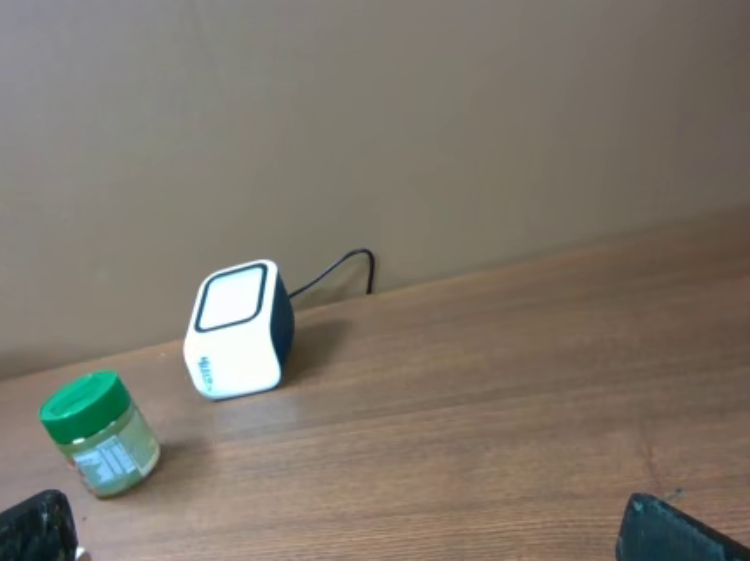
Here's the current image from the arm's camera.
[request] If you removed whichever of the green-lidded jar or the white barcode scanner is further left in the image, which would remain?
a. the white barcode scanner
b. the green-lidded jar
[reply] a.
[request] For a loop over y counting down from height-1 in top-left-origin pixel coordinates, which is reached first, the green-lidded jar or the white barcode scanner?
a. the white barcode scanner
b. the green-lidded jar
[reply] b.
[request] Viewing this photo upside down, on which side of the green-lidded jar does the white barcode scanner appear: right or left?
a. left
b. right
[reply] a.
